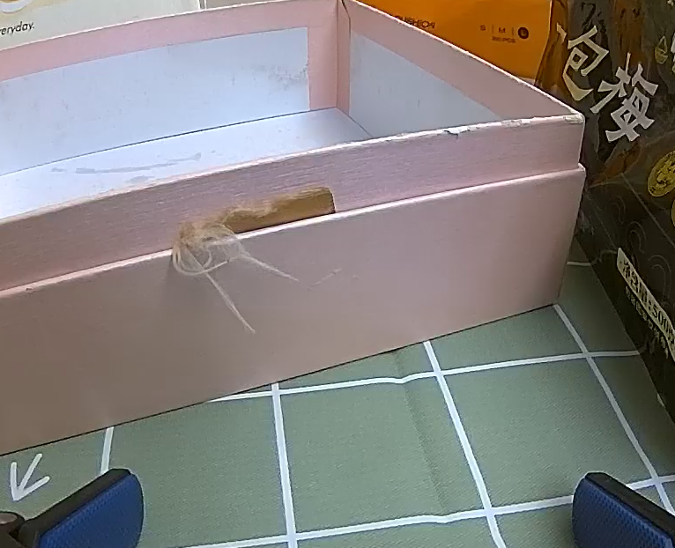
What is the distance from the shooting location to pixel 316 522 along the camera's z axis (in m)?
0.170

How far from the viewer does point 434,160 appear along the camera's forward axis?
0.164m

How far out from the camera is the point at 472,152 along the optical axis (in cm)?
16.6

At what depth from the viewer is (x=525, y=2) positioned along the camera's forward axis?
0.963ft

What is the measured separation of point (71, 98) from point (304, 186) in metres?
0.220

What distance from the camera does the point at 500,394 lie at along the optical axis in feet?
0.679

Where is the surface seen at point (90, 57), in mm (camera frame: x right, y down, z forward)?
(-128, -114, 310)

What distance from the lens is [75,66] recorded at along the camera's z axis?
0.308m

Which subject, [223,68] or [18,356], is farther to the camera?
[223,68]

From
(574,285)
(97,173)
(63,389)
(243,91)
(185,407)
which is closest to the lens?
(63,389)

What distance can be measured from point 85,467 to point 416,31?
20.7cm

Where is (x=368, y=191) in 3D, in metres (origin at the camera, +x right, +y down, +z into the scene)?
(0.008, -0.021, 0.162)

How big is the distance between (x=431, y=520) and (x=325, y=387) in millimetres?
58

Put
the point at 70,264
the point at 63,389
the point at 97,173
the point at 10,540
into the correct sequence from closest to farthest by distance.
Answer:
the point at 10,540 → the point at 70,264 → the point at 63,389 → the point at 97,173

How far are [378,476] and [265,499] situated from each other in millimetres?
33

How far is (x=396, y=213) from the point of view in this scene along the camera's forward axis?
16.7 centimetres

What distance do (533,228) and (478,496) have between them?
0.266ft

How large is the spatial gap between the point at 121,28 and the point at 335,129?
0.419 ft

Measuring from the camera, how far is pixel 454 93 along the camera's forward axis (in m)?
0.236

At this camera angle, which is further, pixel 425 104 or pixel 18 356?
pixel 425 104

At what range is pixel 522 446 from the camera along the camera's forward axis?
0.190 metres

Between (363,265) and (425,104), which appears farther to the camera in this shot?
(425,104)

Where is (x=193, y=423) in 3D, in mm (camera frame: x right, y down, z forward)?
(-45, 46, 196)
